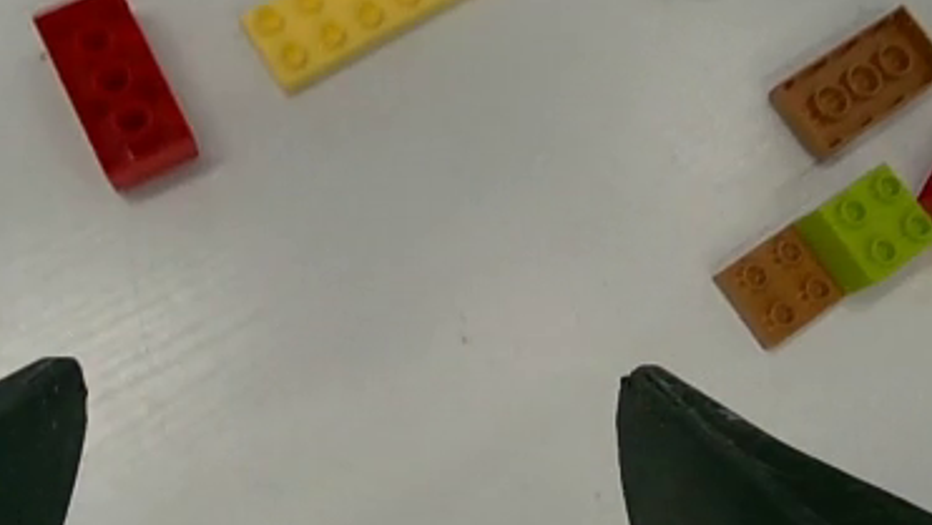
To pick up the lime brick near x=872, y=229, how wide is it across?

Looks like 4 centimeters.

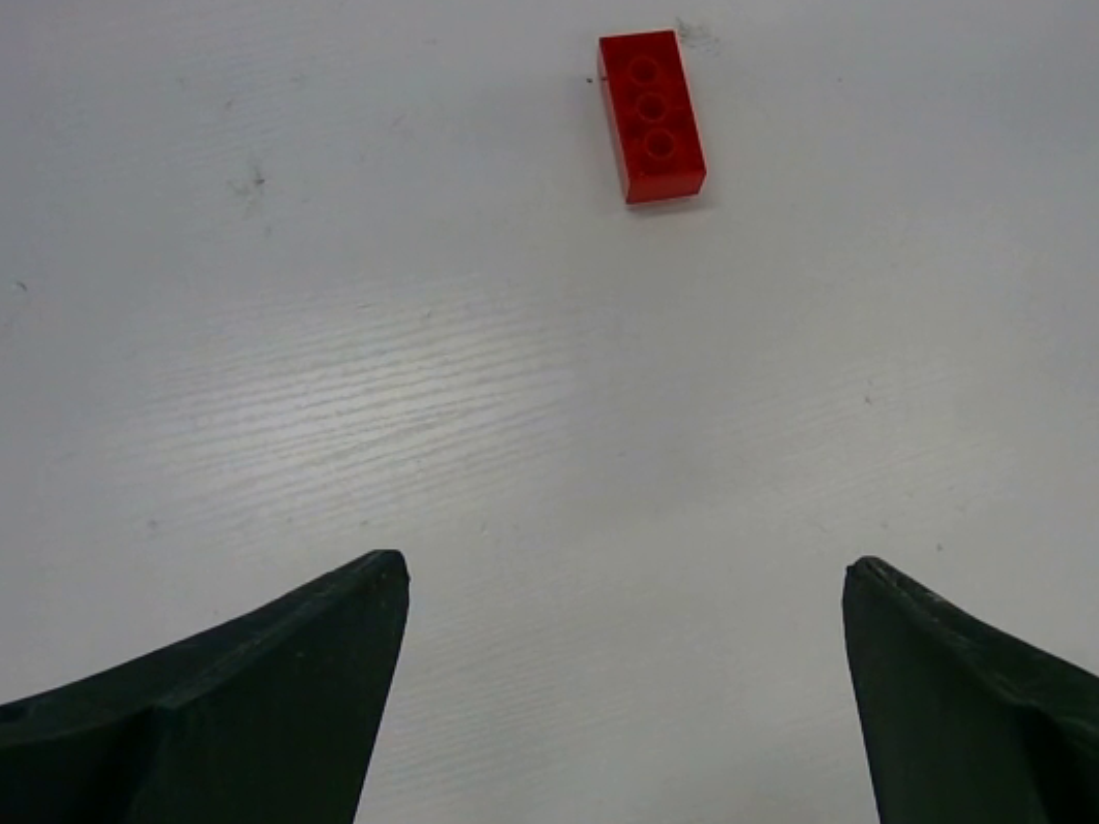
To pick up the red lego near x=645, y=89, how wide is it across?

Looks like 3 centimeters.

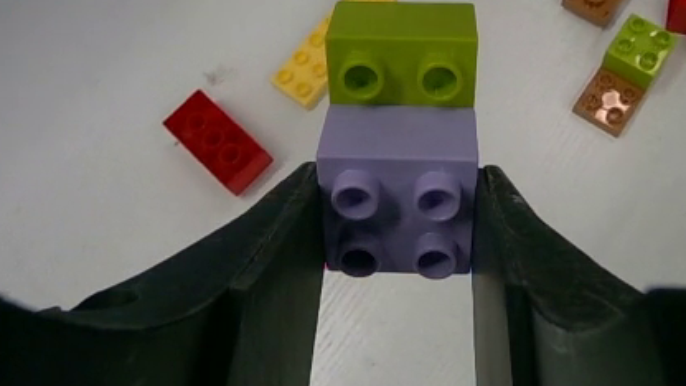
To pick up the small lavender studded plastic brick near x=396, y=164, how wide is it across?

Looks like 3 centimeters.

